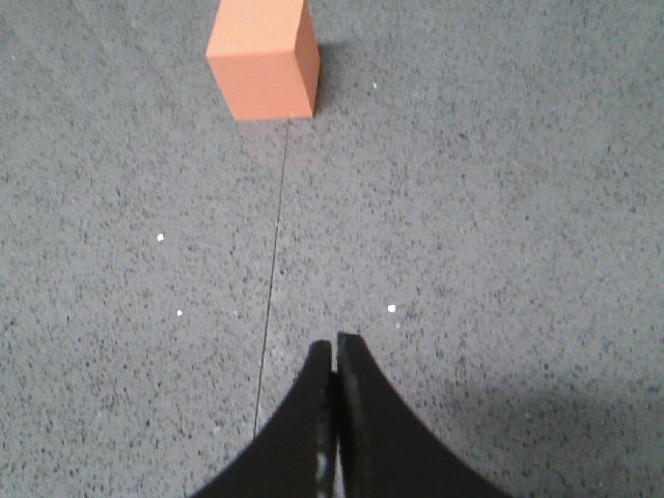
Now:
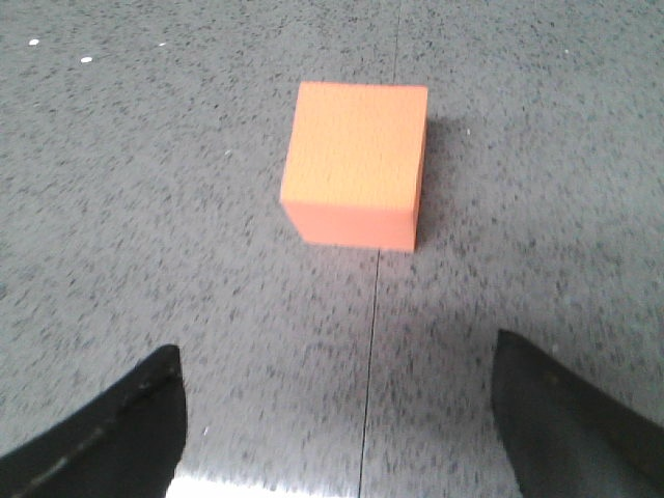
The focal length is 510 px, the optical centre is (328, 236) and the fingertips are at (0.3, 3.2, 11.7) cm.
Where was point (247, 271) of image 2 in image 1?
[192, 142]
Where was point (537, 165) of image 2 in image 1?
[398, 59]
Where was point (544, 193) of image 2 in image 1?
[402, 74]
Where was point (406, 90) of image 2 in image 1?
out of view
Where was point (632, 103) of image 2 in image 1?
[460, 20]
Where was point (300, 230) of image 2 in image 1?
[229, 105]
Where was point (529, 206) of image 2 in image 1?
[392, 83]
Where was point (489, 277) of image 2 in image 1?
[365, 124]
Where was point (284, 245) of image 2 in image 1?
[220, 125]
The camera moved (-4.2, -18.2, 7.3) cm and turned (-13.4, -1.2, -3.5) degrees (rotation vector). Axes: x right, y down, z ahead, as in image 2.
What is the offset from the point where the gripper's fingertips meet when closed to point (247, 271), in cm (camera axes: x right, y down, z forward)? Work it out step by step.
In image 1: (192, 142)
Lens distortion: small
With the camera's turn undone = (192, 142) rotated by (13.4, 1.2, 3.5) degrees = (204, 3)
Disparity in y = 3 - 271 = -268 px
Pixels from centre = 3 - 236 = -233 px
Depth = (focal length * move down - pixels from centre * move ahead) / disparity = (510 * (-18.2) - (-233) * 7.3) / (-268) = (-9282 - (-1700.9)) / (-268) = -7581.1 / (-268) = 28.3 cm
Right of the camera = (x - centre x) * depth / focal length = (247 - 328) * 28.3 / 510 = -4.5 cm
Down from the camera = (y - centre y) * depth / focal length = (271 - 236) * 28.3 / 510 = 1.9 cm
From the fingertips = (right, down, depth) - fingertips = (-4.5, 1.9, 28.3) - (0.3, 3.2, 11.7) = (-4.8, -1.3, 16.6) cm
Between the fingers? no
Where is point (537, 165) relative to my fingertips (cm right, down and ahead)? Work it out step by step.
In image 1: (398, 59)
Lens distortion: small
With the camera's turn undone = (398, 59) rotated by (13.4, 1.2, 3.5) degrees = (434, -84)
Disparity in y = -84 - 165 = -249 px
Pixels from centre = -84 - 236 = -320 px
Depth = (focal length * move down - pixels from centre * move ahead) / disparity = (510 * (-18.2) - (-320) * 7.3) / (-249) = (-9282 - (-2336)) / (-249) = -6946 / (-249) = 27.9 cm
Right of the camera = (x - centre x) * depth / focal length = (537 - 328) * 27.9 / 510 = 11.4 cm
Down from the camera = (y - centre y) * depth / focal length = (165 - 236) * 27.9 / 510 = -3.9 cm
From the fingertips = (right, down, depth) - fingertips = (11.4, -3.9, 27.9) - (0.3, 3.2, 11.7) = (11.1, -7.1, 16.2) cm
Between the fingers? no
